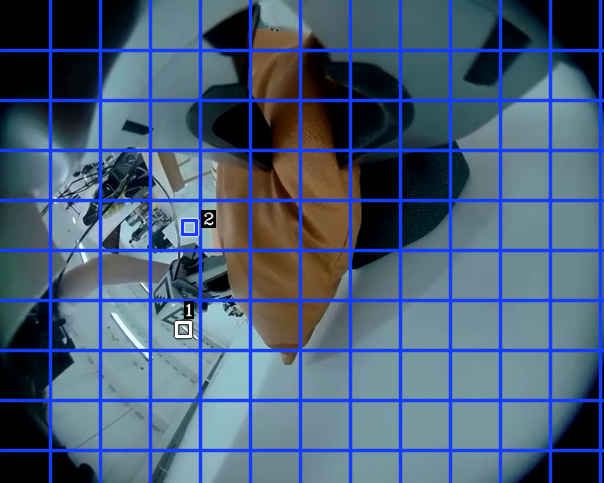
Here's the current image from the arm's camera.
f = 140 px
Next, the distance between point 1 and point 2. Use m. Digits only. 3.85
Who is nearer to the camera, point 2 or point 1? point 2
